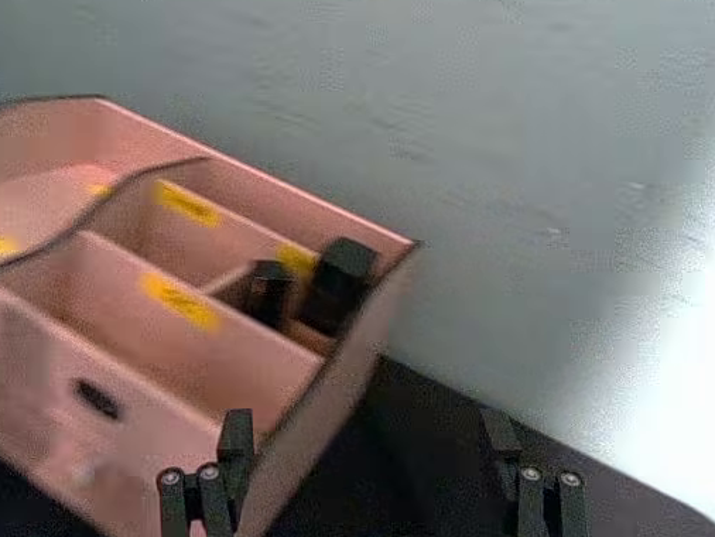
From the camera, how far is the surface at (156, 105)? Report lengths in cm.
~49.8 cm.
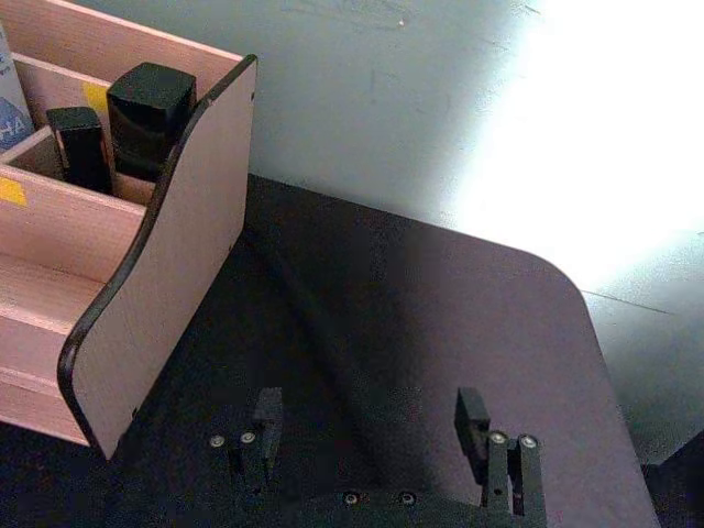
From the camera, how far is the surface at (240, 79)? Report lengths in cm.
~23.6 cm.
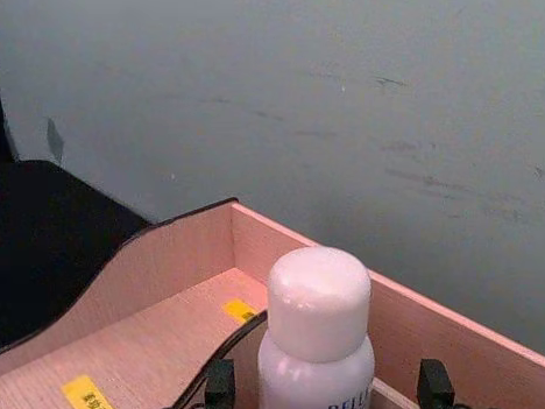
From the camera, how far is the surface at (395, 252)? Report lengths in cm.
~34.2 cm.
